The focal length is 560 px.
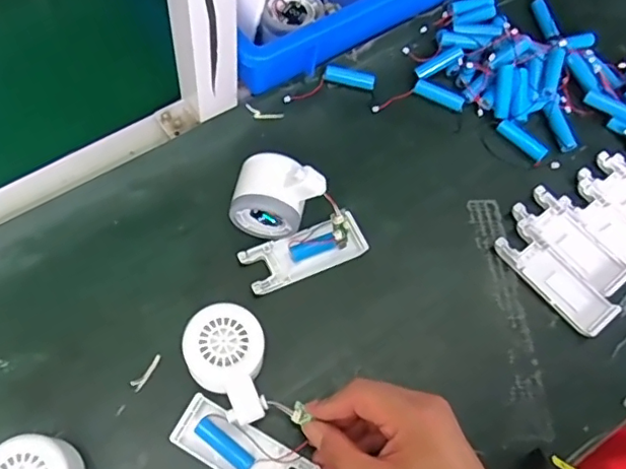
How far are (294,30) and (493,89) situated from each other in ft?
0.668

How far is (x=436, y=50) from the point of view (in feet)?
1.936

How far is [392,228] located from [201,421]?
0.228 m

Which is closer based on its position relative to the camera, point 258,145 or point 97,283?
point 97,283

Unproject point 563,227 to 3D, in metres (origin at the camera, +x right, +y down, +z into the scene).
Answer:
(0.223, -0.006, 0.526)

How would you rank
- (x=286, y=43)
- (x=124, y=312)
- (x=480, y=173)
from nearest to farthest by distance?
(x=124, y=312) < (x=286, y=43) < (x=480, y=173)

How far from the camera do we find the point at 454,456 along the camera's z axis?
1.204 feet

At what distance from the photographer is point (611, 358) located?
0.480 m

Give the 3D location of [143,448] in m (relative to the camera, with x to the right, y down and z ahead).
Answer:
(-0.124, 0.157, 0.406)

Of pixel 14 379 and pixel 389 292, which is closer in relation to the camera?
pixel 14 379

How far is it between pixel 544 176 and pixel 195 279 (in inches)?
12.98

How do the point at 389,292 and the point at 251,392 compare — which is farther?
the point at 389,292

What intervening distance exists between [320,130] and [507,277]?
0.213m

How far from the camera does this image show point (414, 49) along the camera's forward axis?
1.944ft

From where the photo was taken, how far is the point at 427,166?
54.8 centimetres

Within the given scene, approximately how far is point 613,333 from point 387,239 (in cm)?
20.0

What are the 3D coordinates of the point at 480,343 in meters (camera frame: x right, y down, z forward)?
(0.135, 0.089, 0.474)

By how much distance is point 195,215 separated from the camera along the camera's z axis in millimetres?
488

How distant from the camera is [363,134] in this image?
54.8 centimetres

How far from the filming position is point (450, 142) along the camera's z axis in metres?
0.561

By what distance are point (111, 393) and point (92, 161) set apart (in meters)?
0.213

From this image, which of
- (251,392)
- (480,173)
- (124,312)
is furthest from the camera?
(480,173)

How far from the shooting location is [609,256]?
0.516 metres
